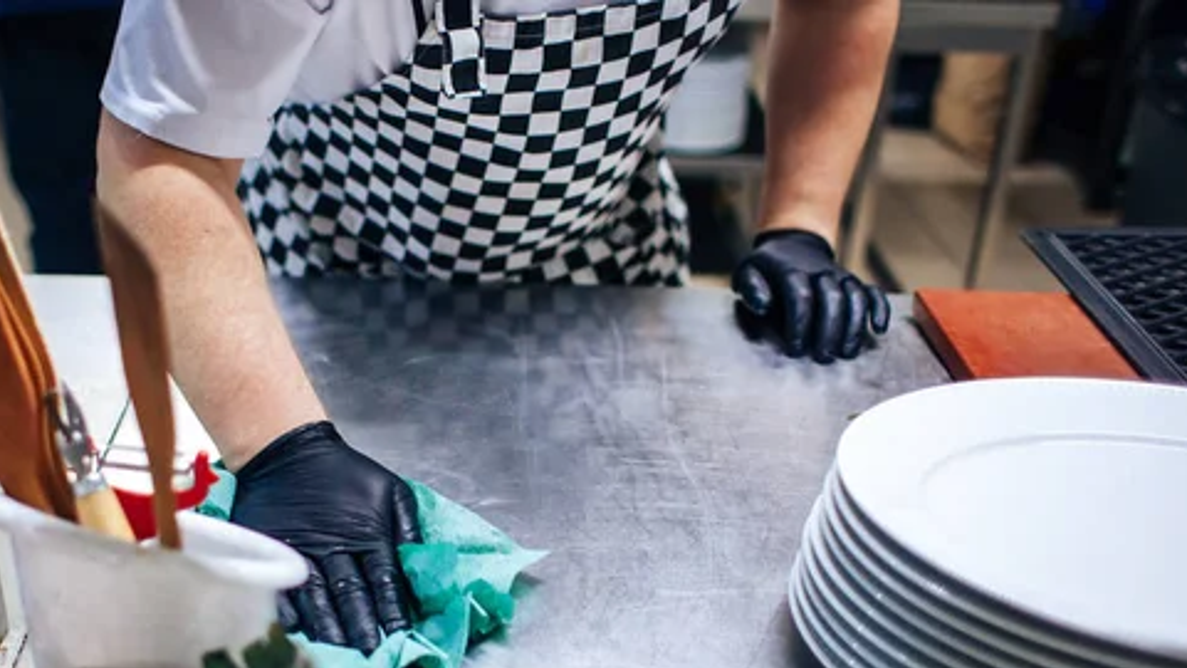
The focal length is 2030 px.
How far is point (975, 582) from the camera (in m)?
1.16
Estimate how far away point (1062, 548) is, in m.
1.31
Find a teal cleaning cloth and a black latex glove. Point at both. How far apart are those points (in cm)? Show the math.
Teal cleaning cloth: at (438, 587), depth ≈ 133.6 cm
Black latex glove: at (332, 533), depth ≈ 139.1 cm
Offset in the image plane ≈ 8.4 cm
Depth offset = 139.1 - 133.6 = 5.5 cm
Straight-line distance = √(offset in the image plane² + depth offset²) = √(8.4² + 5.5²) = 10.0 cm
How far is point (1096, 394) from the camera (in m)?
1.48
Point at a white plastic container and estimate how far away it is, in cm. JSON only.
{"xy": [139, 590], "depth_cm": 100.8}
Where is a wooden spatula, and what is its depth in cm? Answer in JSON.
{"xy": [144, 362], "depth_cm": 92.9}
